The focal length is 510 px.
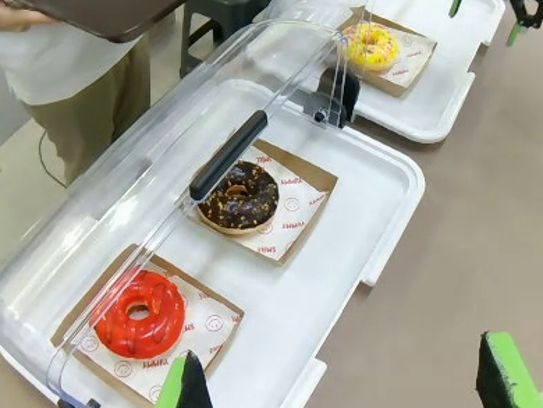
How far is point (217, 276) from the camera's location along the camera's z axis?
1.712 ft

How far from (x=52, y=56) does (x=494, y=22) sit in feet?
2.462

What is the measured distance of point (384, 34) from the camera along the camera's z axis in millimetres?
728

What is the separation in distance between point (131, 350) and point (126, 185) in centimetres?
18.8

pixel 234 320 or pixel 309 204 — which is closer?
pixel 234 320

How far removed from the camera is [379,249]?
52.9 cm

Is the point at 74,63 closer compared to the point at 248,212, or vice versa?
the point at 248,212

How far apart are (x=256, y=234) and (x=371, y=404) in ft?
0.711

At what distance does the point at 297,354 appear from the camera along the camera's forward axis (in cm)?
48.0

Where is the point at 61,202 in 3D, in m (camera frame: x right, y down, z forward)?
(-0.220, -0.002, 0.499)

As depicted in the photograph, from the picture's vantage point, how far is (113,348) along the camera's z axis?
45.0 cm

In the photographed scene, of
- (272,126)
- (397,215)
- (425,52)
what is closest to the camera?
(397,215)

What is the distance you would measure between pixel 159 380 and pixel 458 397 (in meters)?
0.302

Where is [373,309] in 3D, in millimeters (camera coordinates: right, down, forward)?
(109, 113, 523)

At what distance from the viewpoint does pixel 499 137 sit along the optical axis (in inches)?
26.40

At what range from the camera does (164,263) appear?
1.681 ft

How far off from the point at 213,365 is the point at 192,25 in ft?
5.895

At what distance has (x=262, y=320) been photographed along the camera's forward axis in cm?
49.9

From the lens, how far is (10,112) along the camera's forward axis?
177.3cm

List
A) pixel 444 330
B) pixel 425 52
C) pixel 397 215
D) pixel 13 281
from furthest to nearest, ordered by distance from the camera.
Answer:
pixel 425 52
pixel 397 215
pixel 444 330
pixel 13 281

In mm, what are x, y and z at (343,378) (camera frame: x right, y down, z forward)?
(71, 174, 481)

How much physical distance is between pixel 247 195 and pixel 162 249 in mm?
111
